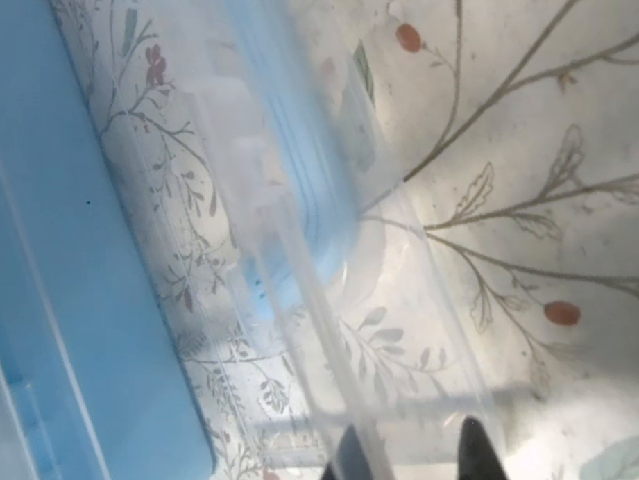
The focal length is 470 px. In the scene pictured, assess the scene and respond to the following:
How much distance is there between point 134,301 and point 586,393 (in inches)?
7.76

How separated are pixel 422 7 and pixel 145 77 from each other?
0.456 feet

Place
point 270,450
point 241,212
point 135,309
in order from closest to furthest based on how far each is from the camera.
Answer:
point 241,212
point 270,450
point 135,309

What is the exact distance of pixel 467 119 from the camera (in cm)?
10.5

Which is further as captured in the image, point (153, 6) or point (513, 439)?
point (153, 6)

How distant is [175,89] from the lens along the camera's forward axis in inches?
7.60

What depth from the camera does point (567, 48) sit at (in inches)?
3.32

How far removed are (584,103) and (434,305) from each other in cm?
6.2

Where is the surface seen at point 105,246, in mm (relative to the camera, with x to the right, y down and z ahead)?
(-92, 1, 236)

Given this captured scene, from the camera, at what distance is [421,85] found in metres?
0.112

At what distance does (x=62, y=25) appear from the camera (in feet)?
0.826

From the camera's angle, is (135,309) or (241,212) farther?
(135,309)

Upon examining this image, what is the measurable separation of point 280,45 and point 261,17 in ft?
0.036

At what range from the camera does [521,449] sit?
0.391 ft

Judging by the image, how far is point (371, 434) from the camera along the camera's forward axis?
0.309 feet

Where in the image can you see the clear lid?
(242,373)

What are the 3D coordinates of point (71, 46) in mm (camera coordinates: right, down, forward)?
(-117, -90, 249)

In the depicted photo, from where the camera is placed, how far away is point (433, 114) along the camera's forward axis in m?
0.112
